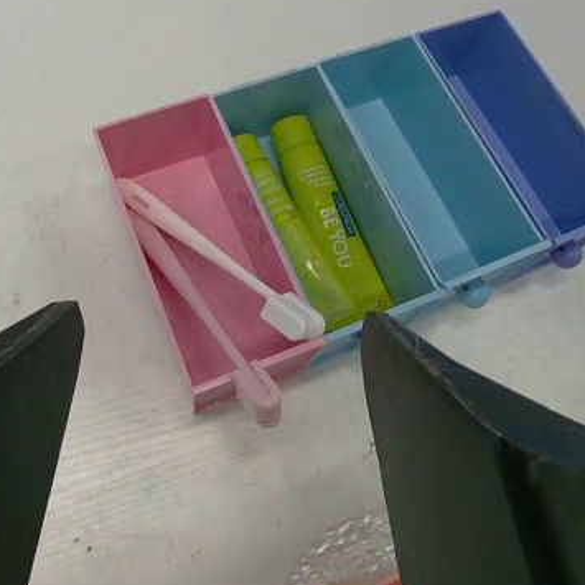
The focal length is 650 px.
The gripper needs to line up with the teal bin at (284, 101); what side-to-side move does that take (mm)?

30 millimetres to the right

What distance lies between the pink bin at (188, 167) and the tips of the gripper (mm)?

around 309 millimetres

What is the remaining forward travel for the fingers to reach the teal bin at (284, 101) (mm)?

around 265 millimetres

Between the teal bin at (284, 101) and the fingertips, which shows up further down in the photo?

the fingertips

